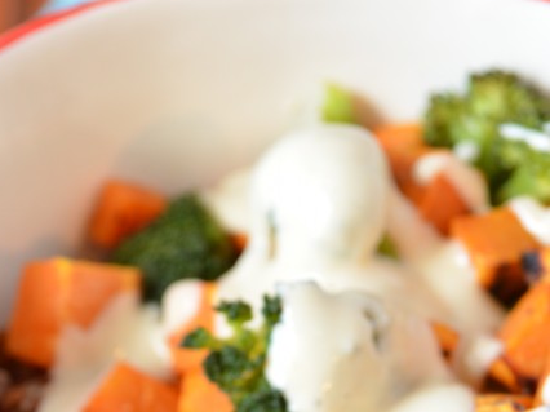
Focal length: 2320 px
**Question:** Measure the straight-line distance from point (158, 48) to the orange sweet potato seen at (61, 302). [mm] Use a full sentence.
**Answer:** The segment joining point (158, 48) and the orange sweet potato seen at (61, 302) has a length of 52mm.

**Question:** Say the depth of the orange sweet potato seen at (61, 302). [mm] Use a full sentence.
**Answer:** In this image, the depth of the orange sweet potato seen at (61, 302) is roughly 410mm.

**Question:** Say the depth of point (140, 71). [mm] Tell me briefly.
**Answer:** Measured from the camera, point (140, 71) is 423mm away.

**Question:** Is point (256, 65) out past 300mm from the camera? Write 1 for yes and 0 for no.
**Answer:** 1

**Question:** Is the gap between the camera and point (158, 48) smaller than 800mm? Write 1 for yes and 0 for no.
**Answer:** 1

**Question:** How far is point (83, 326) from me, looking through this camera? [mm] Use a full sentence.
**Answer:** Relative to the camera, point (83, 326) sits at a depth of 411mm.

